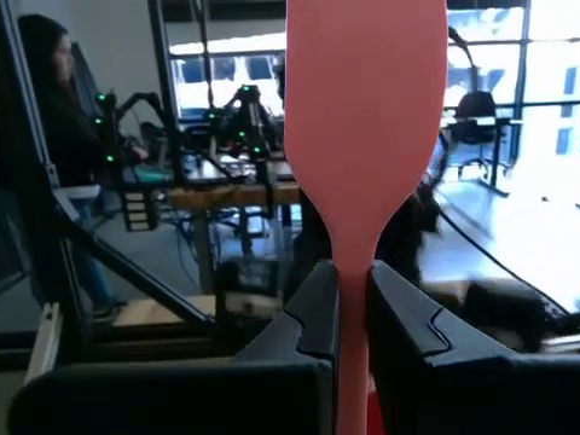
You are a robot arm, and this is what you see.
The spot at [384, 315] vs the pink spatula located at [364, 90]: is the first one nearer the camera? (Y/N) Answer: Y
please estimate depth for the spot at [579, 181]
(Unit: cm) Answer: ~350.5 centimeters
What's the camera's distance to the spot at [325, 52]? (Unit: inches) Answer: ~4.2 inches
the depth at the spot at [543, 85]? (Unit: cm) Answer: ~362.4 centimeters
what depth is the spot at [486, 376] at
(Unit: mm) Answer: ~47 millimeters
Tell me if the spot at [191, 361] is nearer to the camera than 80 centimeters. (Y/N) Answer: Y
